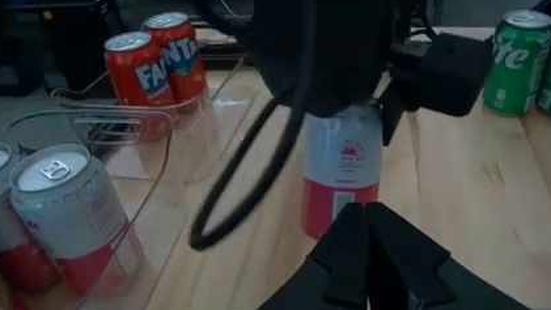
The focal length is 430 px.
[request] Compared with the spot now at the image centre, does the red can at x=169, y=28 slip out of the picture later or earlier when the camera turns right?
A. earlier
B. later
[reply] A
[request] Suppose the red can at x=169, y=28 and the white can at x=64, y=198 were shifted, keeping their distances from the camera, so it looked straight through both. Which would be in front, the white can at x=64, y=198 or the red can at x=169, y=28?
A. the red can
B. the white can
[reply] B
[request] Which vertical rule-of-thirds line is the white can at x=64, y=198 farther from: right or left?
A. right
B. left
[reply] A
